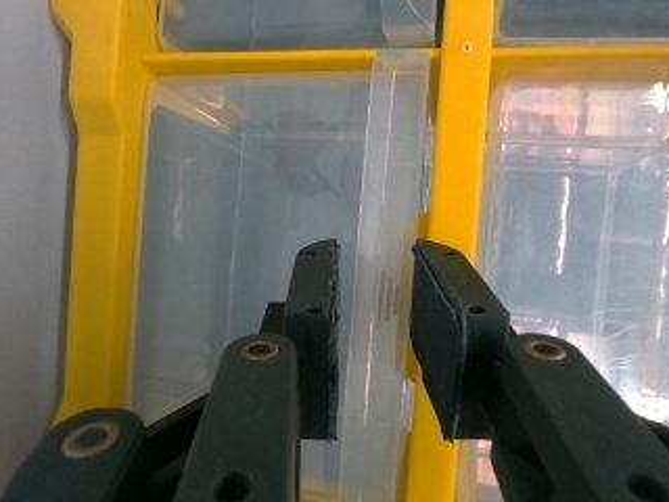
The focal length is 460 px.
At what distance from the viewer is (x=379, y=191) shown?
0.11m

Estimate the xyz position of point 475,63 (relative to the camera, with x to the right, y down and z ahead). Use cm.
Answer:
(3.3, -4.4, 10.7)

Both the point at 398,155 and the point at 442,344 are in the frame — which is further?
the point at 398,155

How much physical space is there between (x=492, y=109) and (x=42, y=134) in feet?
0.40

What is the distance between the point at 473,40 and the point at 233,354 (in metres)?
0.09

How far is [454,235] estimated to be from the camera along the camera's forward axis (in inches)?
4.26

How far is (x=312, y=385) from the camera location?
0.252 ft

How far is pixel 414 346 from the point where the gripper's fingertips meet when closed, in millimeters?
22

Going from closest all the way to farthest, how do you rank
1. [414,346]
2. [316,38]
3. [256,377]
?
[256,377], [414,346], [316,38]

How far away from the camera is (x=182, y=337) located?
0.444 ft

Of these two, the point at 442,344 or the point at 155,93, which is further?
the point at 155,93

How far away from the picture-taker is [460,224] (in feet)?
0.36

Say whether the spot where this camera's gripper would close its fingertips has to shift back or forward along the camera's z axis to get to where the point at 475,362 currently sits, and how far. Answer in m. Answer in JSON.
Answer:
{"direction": "back", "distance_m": 0.040}

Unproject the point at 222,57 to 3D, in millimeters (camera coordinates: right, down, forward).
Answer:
(-30, -52, 122)

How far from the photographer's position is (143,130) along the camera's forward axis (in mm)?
129

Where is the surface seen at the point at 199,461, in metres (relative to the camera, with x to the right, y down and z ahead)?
(-0.014, 0.022, 0.047)

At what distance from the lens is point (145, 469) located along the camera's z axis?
5.7 centimetres

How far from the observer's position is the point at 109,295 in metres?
0.13

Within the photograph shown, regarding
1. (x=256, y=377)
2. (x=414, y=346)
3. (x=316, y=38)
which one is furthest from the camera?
(x=316, y=38)

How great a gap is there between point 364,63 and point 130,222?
77mm

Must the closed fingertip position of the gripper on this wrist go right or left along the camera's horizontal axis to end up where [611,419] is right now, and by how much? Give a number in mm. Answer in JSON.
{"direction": "right", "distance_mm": 23}

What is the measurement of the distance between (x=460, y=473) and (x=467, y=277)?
56mm

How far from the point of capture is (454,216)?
0.11m

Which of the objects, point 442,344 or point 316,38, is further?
point 316,38

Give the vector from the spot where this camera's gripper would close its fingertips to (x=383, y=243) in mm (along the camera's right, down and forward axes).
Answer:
(2, -8, -6)

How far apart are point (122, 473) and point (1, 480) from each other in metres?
0.10

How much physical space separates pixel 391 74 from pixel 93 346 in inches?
4.25
